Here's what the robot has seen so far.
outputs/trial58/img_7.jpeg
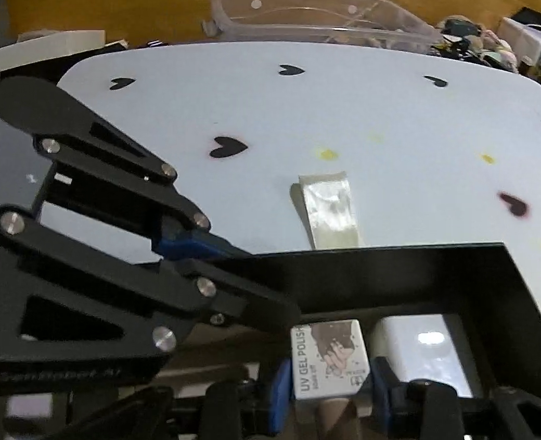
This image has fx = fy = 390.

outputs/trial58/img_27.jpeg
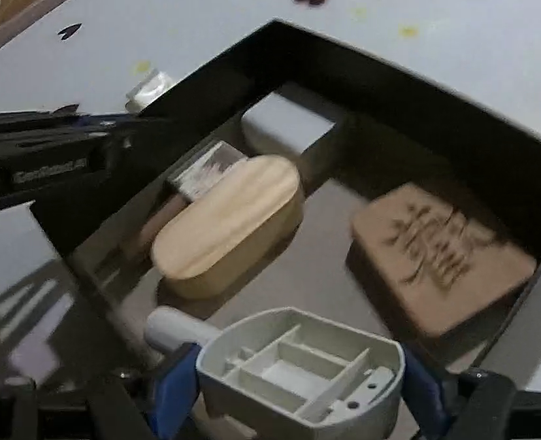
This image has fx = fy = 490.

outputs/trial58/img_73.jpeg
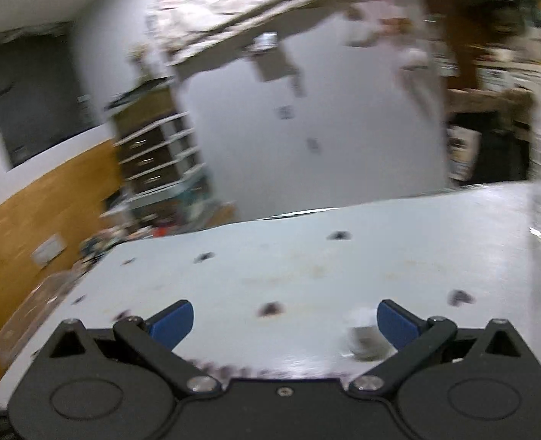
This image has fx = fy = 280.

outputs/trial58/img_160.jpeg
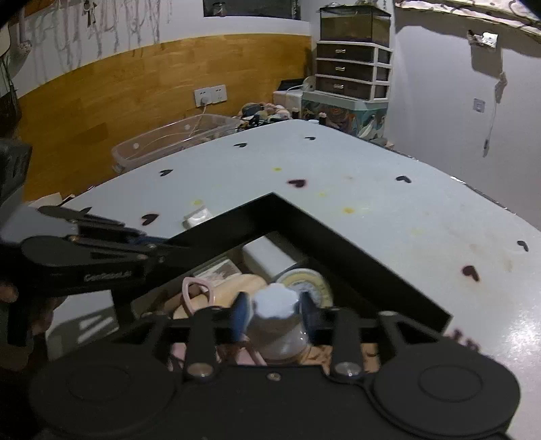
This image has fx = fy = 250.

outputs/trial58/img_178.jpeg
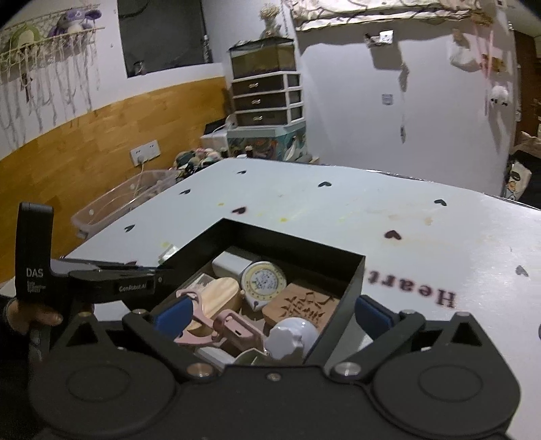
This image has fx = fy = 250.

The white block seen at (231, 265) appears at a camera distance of 0.311 metres.
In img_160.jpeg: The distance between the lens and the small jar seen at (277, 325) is 0.122 metres.
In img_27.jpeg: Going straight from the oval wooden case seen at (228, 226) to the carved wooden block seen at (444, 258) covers 0.104 metres.
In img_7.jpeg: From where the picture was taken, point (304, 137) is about 0.313 metres away.
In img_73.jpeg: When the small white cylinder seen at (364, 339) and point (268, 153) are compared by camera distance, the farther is point (268, 153).
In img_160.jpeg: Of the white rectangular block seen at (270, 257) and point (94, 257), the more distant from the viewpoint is the white rectangular block seen at (270, 257).
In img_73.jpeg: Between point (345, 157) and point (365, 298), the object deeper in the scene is point (345, 157).
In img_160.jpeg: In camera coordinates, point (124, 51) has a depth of 0.681 metres.
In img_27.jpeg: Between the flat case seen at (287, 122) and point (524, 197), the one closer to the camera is point (524, 197).
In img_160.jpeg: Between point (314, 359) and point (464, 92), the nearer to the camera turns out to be point (314, 359).
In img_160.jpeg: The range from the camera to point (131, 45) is 0.683 metres.
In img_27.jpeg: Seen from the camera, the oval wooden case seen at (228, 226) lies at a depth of 0.239 metres.
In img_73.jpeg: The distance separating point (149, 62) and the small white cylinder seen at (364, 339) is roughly 1.417 metres.
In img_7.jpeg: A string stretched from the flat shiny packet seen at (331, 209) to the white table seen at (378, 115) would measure 0.151 metres.
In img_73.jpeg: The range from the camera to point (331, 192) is 1.258 metres.
